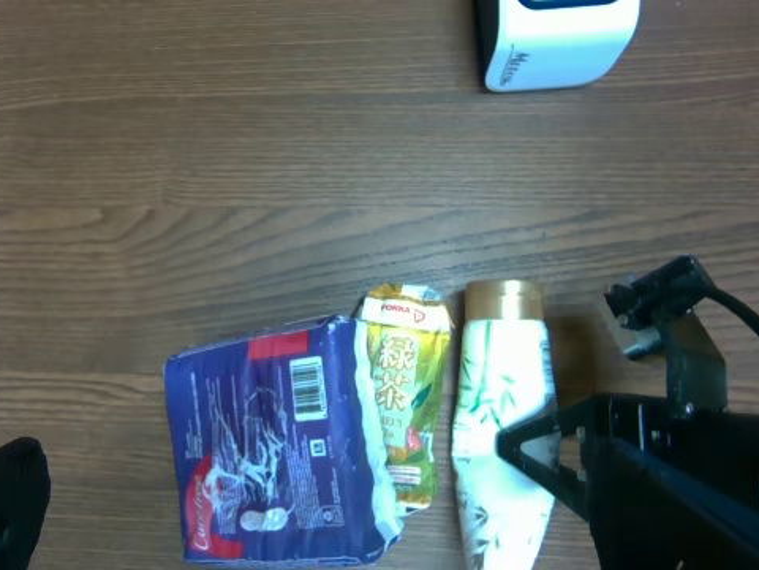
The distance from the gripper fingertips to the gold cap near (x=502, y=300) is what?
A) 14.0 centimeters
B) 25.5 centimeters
B) 25.5 centimeters
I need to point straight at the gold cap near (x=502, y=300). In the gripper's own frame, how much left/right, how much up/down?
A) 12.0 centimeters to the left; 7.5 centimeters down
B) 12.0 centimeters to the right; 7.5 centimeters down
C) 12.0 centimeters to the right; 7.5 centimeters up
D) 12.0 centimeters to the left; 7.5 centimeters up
B) 12.0 centimeters to the right; 7.5 centimeters down
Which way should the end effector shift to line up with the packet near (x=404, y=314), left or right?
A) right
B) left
A) right
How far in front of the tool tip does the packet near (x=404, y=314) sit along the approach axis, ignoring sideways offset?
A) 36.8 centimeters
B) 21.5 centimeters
B) 21.5 centimeters
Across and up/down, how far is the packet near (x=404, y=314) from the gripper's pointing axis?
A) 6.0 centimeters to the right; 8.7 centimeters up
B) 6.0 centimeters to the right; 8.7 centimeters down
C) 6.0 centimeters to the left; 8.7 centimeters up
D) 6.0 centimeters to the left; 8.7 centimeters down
B) 6.0 centimeters to the right; 8.7 centimeters down
